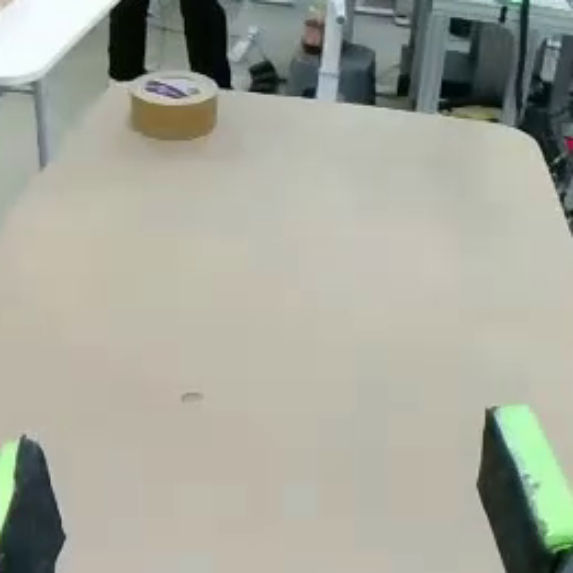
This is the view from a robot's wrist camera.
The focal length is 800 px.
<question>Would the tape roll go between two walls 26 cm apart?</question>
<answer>Yes</answer>
